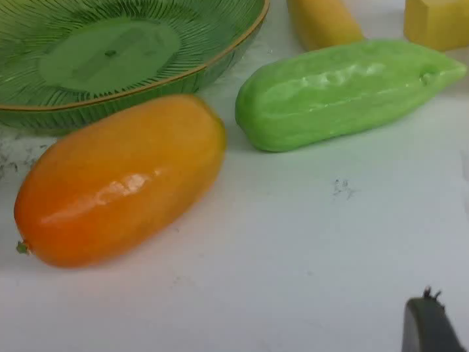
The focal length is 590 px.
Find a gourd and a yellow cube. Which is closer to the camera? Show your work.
Gourd: pixel (328, 93), depth ≈ 31.4 cm
Yellow cube: pixel (439, 14), depth ≈ 37.6 cm
Depths: 31.4 < 37.6
Answer: gourd
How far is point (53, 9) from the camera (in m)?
0.483
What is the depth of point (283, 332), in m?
0.254
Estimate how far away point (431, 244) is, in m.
0.279
